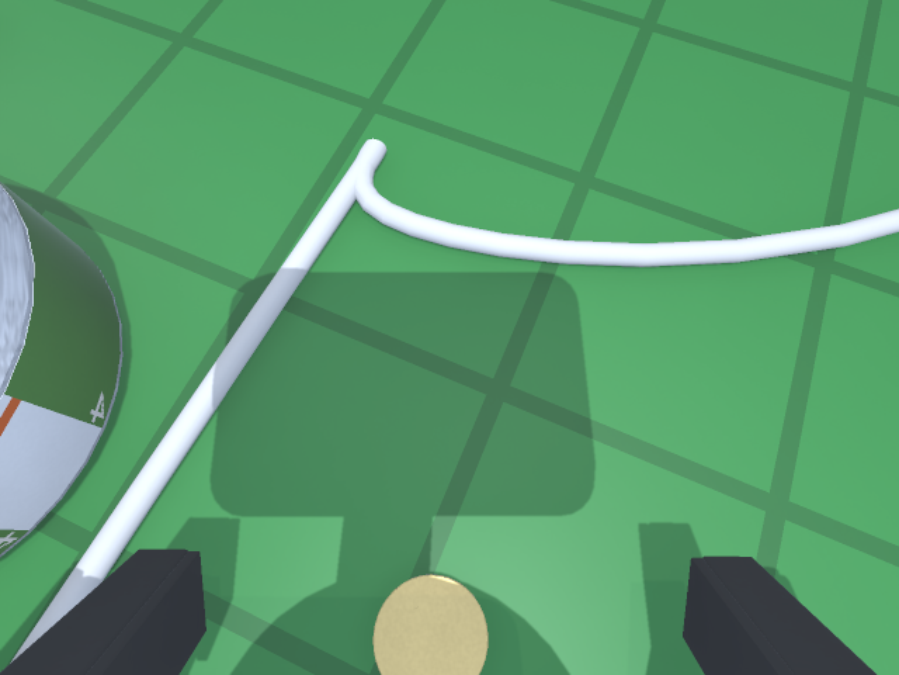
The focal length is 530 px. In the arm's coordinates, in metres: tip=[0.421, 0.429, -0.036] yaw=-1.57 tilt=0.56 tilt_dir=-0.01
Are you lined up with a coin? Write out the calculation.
Coin: pixel (430, 629)
Spot straight below the gripper: (444, 586)
Error right in the picture ≈ -0.002 m
Error up in the picture ≈ -0.007 m
Picture right, in the arm's axes = (cos(yaw), sin(yaw)) = (cos(-1.57), sin(-1.57)) = (0.001, -1.000)
Picture up, in the arm's axes = (-sin(yaw), cos(yaw)) = (1.000, 0.001)
Move = error right × picture right + error up × picture up = -0.002 × (0.001, -1.000) + (-0.007) × (1.000, 0.001) = (-0.007, 0.002) m
New position = tip + move = (0.421, 0.429) + (-0.007, 0.002) = (0.414, 0.431) m
Length of the move = √((-0.007)² + 0.002²) = 0.007 m
Lined up (within 0.02 m)? 0.007 < 0.02, so yes
